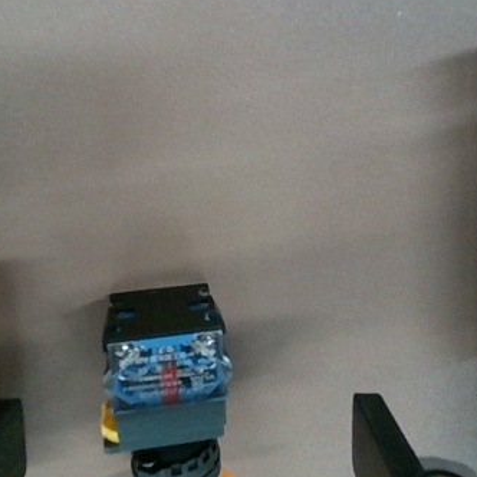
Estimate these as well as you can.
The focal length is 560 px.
> Which horizontal and vertical shift centers the end effector on the yellow-capped button @ [168, 398]? Use a full sentence.
In its own frame, the gripper should go toward the yellow-capped button @ [168, 398] by 7 mm to the left and 3 mm up.
